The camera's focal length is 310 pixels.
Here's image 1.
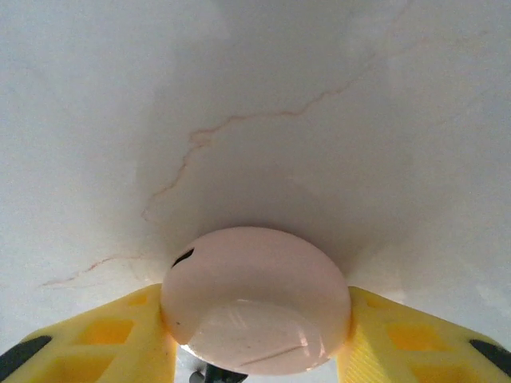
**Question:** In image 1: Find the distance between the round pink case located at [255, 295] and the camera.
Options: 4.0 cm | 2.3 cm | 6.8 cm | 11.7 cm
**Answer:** 6.8 cm

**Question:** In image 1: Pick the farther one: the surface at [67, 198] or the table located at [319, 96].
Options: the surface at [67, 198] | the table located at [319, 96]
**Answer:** the surface at [67, 198]

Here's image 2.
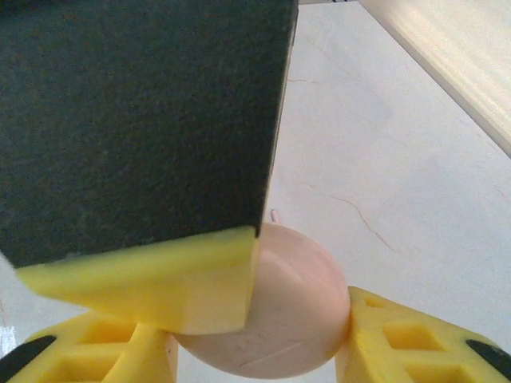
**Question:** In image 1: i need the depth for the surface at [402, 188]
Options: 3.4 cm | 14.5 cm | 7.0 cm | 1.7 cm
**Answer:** 7.0 cm

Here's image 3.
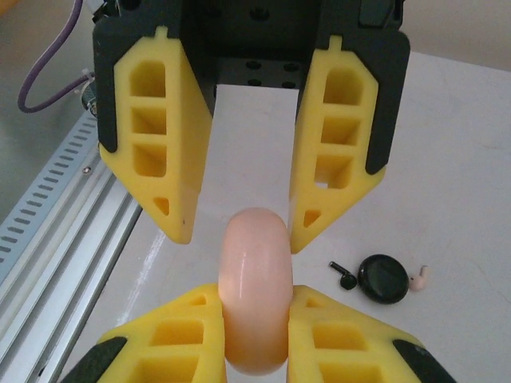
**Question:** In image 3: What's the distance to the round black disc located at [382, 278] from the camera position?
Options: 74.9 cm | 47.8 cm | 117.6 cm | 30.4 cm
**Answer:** 30.4 cm

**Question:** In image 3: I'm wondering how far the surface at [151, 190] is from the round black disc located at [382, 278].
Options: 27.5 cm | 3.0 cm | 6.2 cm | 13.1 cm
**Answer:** 27.5 cm

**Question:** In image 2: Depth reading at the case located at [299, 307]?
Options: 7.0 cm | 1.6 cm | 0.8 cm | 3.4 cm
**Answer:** 7.0 cm

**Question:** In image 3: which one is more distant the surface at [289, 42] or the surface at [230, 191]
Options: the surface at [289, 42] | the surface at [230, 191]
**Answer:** the surface at [230, 191]

